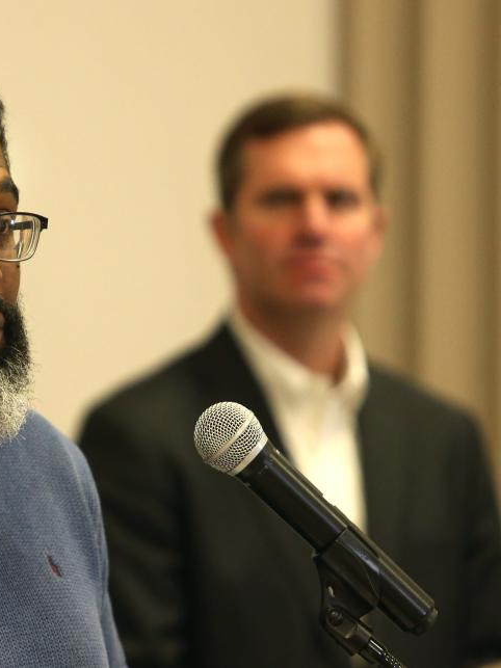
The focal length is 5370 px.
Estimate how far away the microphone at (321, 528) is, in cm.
351.7
